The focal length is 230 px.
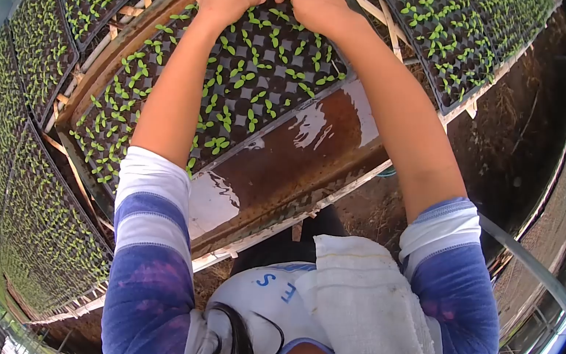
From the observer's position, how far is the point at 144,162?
22.3cm

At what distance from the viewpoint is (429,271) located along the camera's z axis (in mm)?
172

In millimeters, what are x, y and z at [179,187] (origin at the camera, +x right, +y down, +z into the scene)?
(-127, 14, 257)

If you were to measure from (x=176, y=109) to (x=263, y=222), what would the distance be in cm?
28.8

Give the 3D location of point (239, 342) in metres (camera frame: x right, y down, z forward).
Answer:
(-0.033, 0.138, 0.148)

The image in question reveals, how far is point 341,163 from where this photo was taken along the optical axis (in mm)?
454

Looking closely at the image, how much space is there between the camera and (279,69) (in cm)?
35.9

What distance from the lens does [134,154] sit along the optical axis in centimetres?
22.5

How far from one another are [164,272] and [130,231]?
2.13 inches

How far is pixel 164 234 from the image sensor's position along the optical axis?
0.641 feet

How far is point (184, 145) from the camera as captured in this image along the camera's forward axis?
0.887ft

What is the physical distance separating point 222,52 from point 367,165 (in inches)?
13.27

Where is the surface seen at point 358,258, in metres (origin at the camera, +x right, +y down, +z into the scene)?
(0.085, 0.091, 0.232)

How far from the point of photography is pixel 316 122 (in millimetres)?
430

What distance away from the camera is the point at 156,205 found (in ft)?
0.685

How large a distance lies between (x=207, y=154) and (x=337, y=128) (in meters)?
0.259

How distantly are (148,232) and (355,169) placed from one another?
0.368 meters

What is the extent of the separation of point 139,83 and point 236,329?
44.5cm
